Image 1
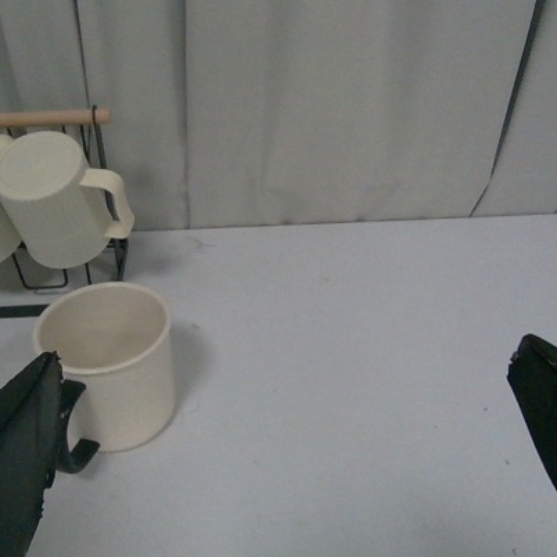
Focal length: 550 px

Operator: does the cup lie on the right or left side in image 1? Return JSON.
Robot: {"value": "left"}
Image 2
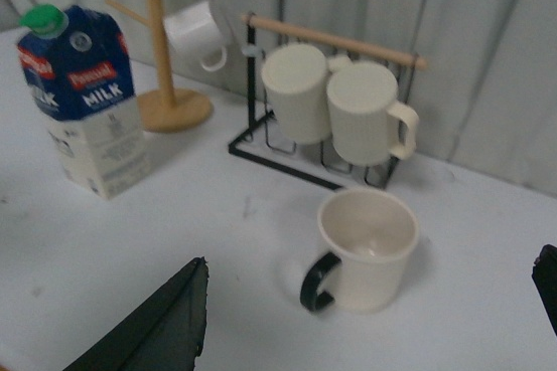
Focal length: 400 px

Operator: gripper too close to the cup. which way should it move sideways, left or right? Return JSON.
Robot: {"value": "left"}
